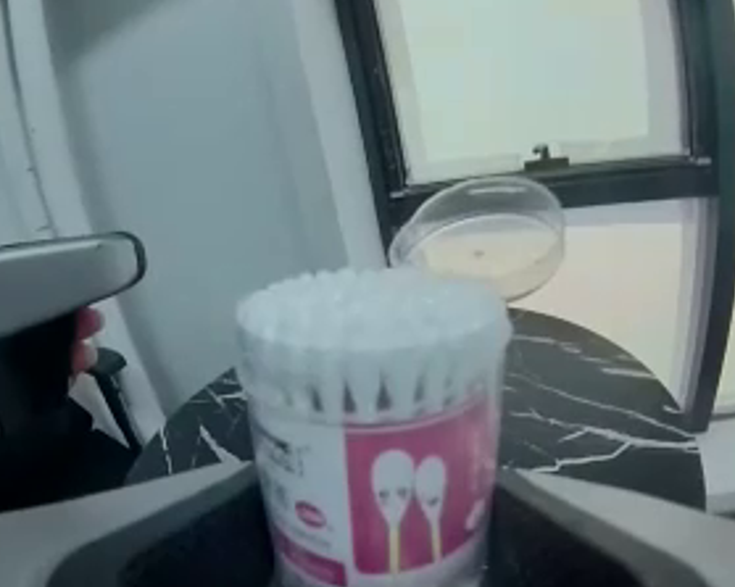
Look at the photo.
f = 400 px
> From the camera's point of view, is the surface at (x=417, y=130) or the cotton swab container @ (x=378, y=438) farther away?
The surface at (x=417, y=130)
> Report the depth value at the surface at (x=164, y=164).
About 927 mm
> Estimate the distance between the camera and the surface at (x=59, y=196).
About 815 mm
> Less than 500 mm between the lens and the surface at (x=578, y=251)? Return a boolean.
False
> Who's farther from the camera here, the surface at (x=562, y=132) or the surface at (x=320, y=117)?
The surface at (x=562, y=132)
